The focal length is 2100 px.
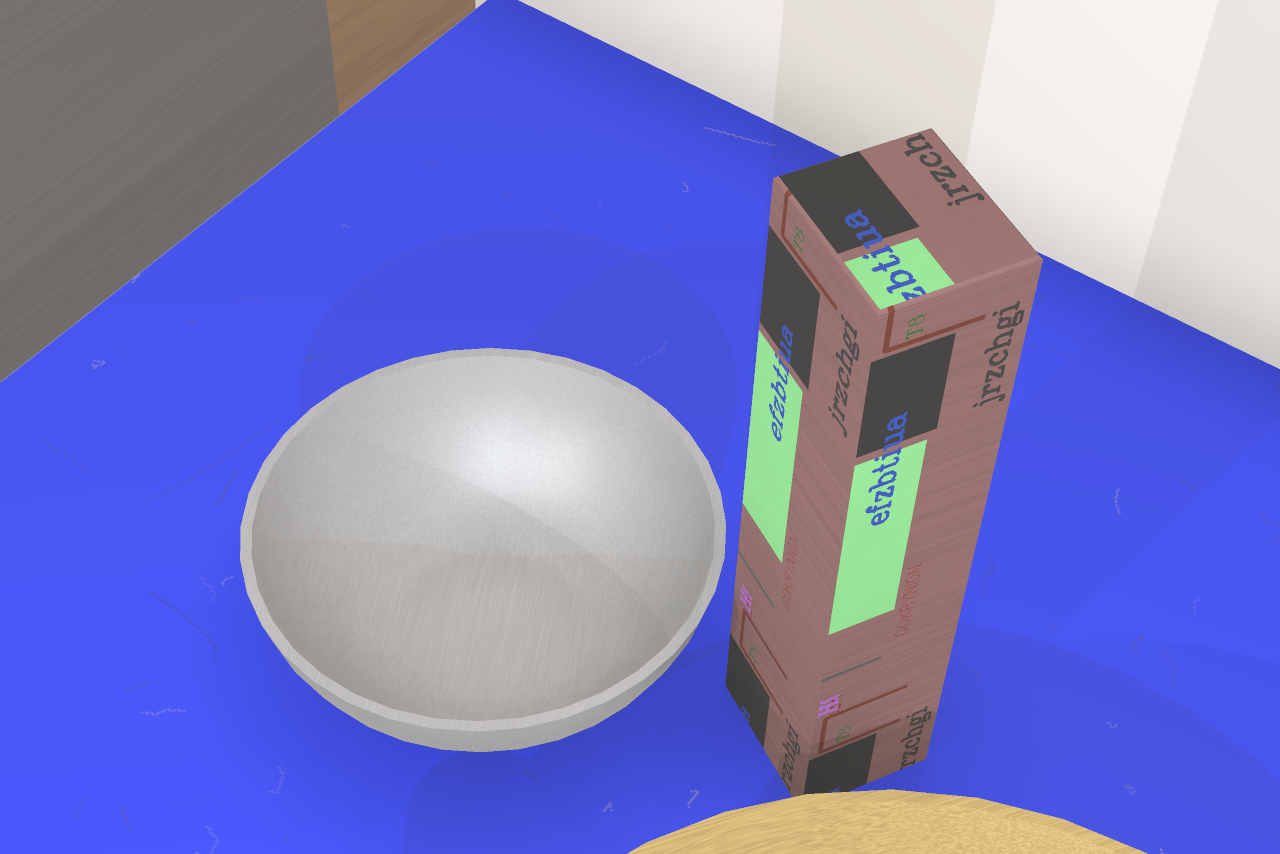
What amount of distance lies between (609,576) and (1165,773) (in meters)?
0.163

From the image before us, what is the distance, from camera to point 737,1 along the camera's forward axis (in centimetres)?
71.4

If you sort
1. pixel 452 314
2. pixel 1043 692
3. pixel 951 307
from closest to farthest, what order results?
pixel 951 307 → pixel 1043 692 → pixel 452 314

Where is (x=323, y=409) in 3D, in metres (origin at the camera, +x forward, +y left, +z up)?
(0.585, 0.088, 0.005)

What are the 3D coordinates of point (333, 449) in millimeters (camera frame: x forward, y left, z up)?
(592, 87, -6)

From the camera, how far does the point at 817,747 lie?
21.11 inches

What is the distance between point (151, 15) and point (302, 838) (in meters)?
0.381

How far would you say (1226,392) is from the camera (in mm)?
662

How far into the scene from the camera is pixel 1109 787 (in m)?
0.566

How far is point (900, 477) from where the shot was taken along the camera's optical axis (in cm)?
46.1

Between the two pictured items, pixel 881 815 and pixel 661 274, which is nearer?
pixel 881 815

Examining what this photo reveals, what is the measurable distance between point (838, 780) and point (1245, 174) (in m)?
0.226

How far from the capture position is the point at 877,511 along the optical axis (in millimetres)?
467

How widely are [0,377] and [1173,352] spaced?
1.487 ft

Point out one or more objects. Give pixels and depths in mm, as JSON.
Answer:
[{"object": "box", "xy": [870, 453], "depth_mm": 449}]

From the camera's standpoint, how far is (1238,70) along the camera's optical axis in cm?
60.8

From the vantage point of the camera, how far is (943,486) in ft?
1.550
